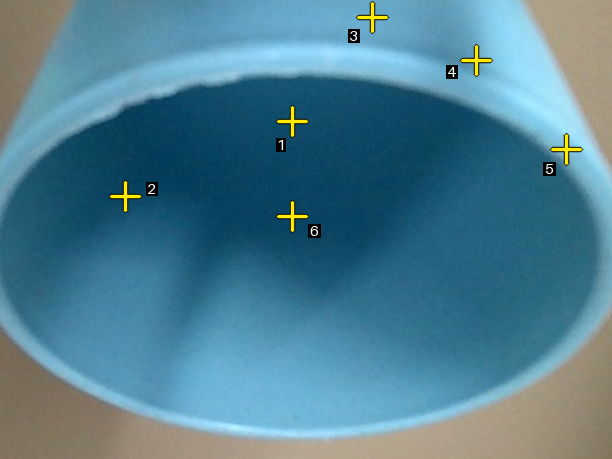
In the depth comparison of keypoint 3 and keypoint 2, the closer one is keypoint 3.
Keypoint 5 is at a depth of 3.4 inches.
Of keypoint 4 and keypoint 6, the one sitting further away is keypoint 6.
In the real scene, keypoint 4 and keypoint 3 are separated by 0.5 inches, point to point.
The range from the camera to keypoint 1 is 7.1 inches.
